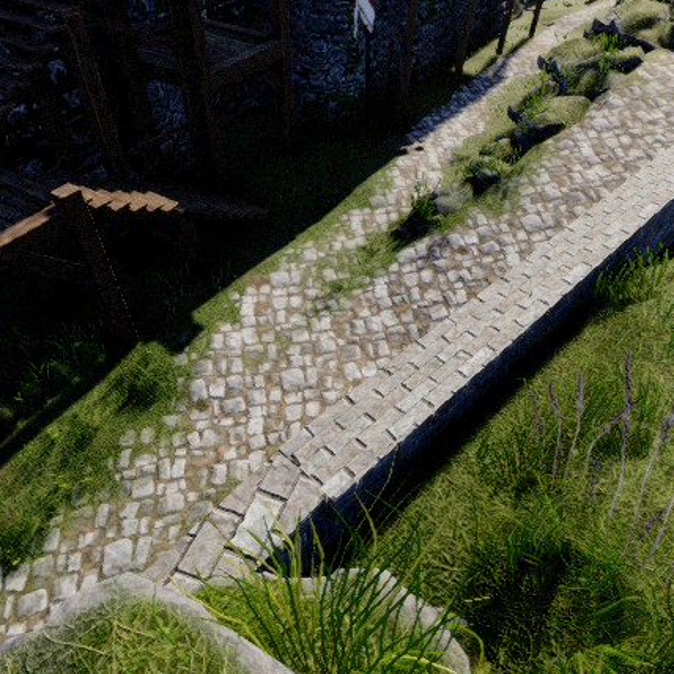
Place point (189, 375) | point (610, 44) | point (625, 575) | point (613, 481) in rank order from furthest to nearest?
point (610, 44) > point (189, 375) > point (613, 481) > point (625, 575)

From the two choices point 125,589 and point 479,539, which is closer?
point 125,589

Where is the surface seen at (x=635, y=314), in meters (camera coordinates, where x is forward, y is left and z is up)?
(4.46, -2.66, 0.19)

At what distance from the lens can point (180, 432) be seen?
8.51m

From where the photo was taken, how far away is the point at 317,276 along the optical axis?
36.5ft

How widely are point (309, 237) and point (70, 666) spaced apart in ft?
37.0

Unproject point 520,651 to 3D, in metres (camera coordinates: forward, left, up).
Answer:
(2.50, -0.94, -1.61)

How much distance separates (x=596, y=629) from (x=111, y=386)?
8540 mm

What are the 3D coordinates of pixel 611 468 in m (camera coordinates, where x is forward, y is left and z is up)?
(3.12, -1.74, -0.84)

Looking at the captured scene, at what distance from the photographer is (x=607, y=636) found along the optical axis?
239 cm

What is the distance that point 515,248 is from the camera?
35.1ft

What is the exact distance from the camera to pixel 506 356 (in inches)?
155

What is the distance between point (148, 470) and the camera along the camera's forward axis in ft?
26.3

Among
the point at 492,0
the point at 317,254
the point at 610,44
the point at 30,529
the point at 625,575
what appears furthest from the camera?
the point at 492,0

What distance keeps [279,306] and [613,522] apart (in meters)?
8.36

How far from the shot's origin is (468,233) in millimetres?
11117

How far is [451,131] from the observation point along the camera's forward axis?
53.2ft

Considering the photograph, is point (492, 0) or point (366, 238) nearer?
point (366, 238)

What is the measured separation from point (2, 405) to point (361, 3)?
11905 millimetres

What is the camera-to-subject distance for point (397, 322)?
10.1 meters

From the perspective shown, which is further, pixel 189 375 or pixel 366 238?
pixel 366 238

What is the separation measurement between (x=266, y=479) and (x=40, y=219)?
6151mm

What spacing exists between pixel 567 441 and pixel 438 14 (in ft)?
67.4
